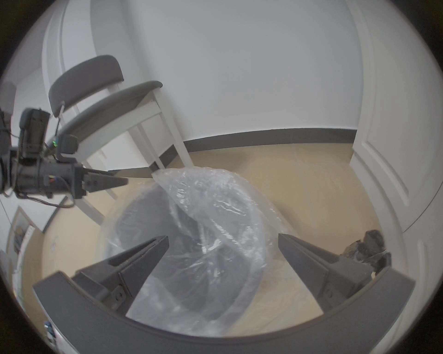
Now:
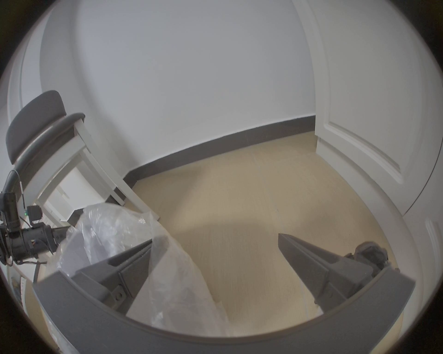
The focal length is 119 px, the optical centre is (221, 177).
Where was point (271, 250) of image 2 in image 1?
[301, 231]
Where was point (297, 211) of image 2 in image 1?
[325, 207]
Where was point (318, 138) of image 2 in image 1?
[354, 152]
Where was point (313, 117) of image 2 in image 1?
[355, 131]
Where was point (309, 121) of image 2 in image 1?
[350, 133]
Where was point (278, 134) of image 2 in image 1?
[320, 138]
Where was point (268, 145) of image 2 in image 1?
[309, 147]
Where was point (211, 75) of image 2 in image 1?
[272, 72]
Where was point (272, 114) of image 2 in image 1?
[319, 119]
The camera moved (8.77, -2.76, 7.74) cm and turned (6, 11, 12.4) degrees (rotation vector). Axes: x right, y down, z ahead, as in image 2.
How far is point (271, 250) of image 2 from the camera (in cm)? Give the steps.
Match in image 1: (301, 231)
Lens distortion: too large to triangulate
Estimated depth ≈ 23.6 cm
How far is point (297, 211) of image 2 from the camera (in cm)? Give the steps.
Match in image 1: (325, 207)
Lens distortion: too large to triangulate
Estimated depth ≈ 28.3 cm
